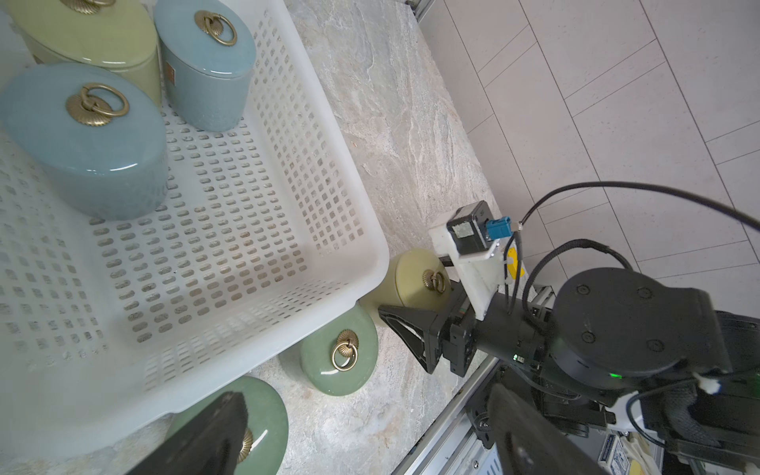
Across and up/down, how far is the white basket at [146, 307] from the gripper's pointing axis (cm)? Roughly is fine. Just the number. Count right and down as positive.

-20, 6

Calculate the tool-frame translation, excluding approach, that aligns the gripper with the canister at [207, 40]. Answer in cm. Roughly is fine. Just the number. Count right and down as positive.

-14, -13

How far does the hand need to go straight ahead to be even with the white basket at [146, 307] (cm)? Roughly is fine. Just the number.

13

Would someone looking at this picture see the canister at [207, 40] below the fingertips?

no

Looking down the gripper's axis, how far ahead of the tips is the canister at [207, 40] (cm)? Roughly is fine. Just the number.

22

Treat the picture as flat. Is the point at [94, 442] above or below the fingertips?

below

